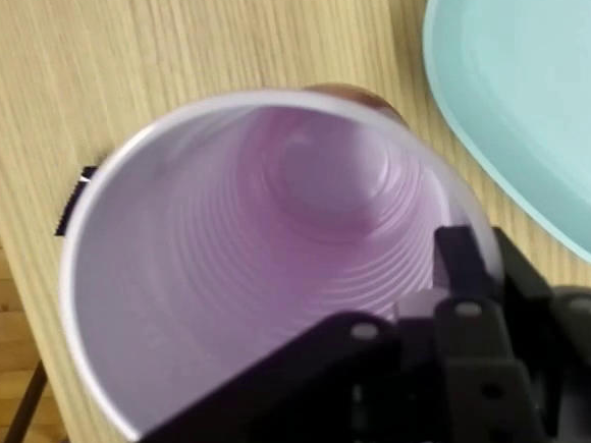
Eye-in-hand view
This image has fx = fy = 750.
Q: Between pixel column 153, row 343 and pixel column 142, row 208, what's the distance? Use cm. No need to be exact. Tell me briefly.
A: It comes to 3 centimetres.
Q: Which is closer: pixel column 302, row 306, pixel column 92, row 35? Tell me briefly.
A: Pixel column 302, row 306 is nearer.
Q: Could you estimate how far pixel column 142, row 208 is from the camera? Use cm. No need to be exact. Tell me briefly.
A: Maybe 19 centimetres.
